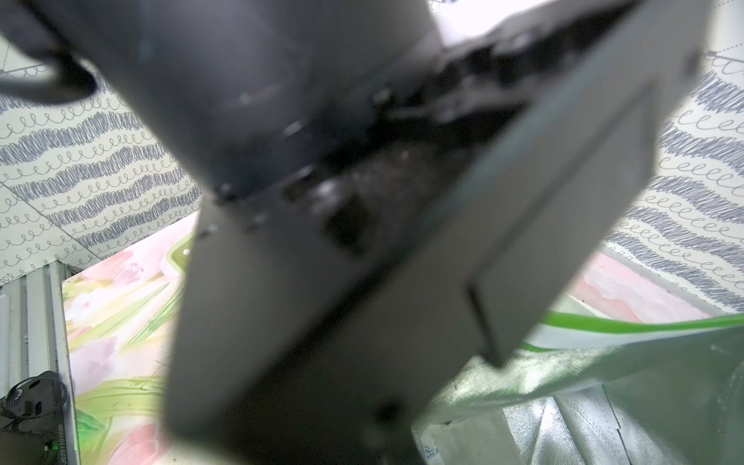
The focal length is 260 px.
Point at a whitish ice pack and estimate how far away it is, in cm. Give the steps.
Location: (464, 440)
Endpoints: (422, 437), (512, 437)
Apparent size = 512 - 422 = 90 px
Actual size ≈ 10.2 cm
Distance = focal length × actual size / apparent size = 260 × 10.2 / 90 = 29.5 cm
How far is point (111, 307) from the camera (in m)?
0.41
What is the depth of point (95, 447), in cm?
30.0
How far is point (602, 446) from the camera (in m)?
0.29
